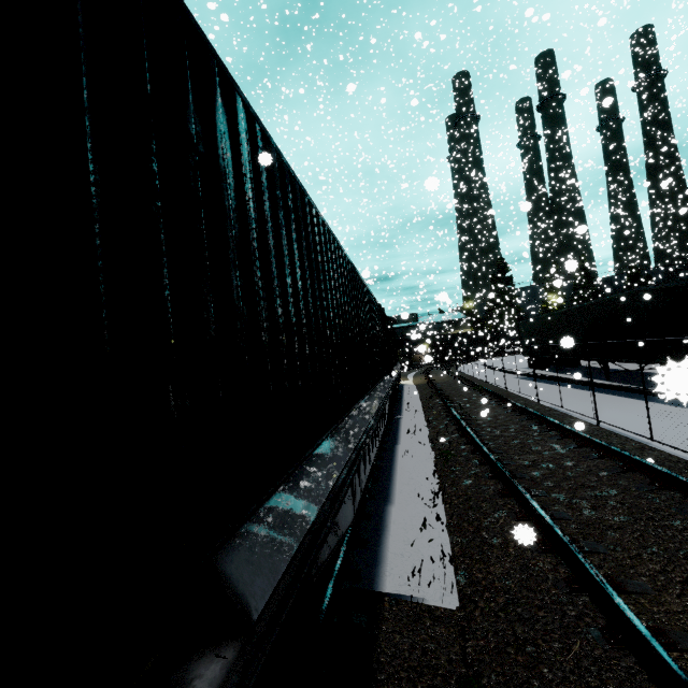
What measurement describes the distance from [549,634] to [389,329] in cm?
1471

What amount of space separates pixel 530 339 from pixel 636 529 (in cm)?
2356

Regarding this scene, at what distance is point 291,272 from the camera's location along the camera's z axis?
2801 millimetres

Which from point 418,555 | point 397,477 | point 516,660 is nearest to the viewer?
point 516,660

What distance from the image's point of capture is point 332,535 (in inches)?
104

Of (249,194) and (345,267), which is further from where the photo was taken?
(345,267)

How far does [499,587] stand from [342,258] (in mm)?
4472

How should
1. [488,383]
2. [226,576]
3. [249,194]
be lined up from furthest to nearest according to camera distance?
1. [488,383]
2. [249,194]
3. [226,576]

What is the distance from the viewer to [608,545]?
375 centimetres

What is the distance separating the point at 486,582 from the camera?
11.5ft

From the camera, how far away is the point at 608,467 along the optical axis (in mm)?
5848

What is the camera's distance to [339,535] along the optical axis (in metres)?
2.84

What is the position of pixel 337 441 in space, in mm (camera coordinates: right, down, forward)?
(-63, 877, 3102)

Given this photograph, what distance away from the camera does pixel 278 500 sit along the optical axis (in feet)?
5.91

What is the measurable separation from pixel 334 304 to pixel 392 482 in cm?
374

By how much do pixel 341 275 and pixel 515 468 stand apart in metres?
4.74

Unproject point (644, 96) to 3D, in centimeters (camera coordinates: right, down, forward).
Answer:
(1311, -1081, 1501)

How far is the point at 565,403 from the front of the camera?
1259 centimetres

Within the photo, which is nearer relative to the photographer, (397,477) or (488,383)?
(397,477)

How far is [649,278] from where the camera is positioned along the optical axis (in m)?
66.8

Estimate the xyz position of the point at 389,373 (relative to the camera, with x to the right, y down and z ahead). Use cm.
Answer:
(159, 103, 1194)

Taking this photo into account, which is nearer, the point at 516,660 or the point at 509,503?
the point at 516,660

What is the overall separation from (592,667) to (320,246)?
166 inches
